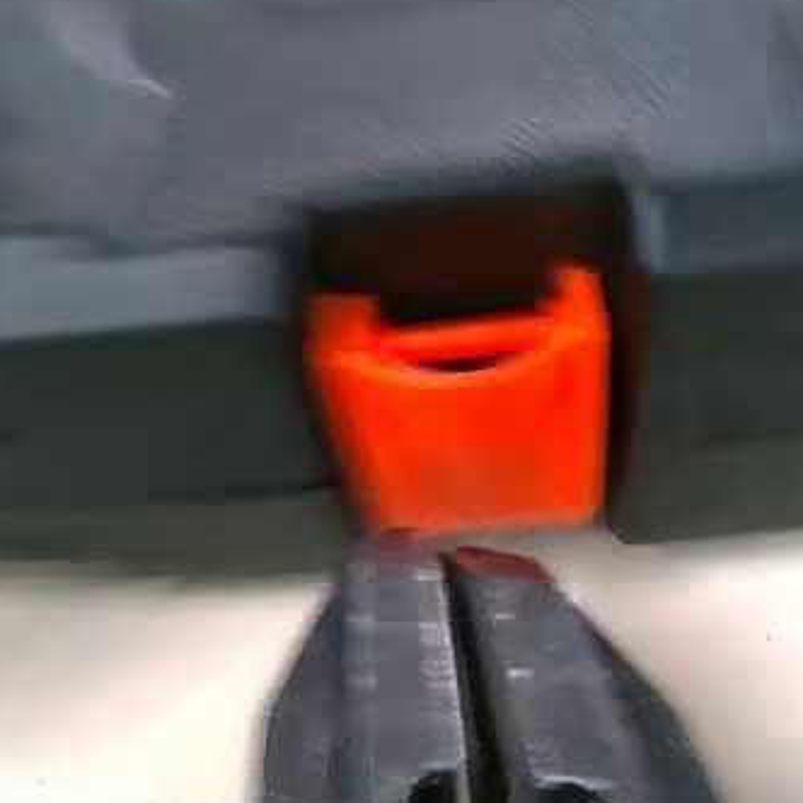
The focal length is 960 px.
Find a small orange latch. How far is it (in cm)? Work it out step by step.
Position in the image: (468, 424)
Endpoints: (327, 424), (608, 390)
Apparent size = sqrt((608 - 327)^2 + (424 - 390)^2) = 283 px
Physical size: about 3.1 cm
Distance = focal length * physical size / apparent size = 960 * 3.1 / 283 = 10.5 cm
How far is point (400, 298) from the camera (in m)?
0.10
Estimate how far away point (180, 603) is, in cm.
14.0
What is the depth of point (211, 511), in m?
0.12
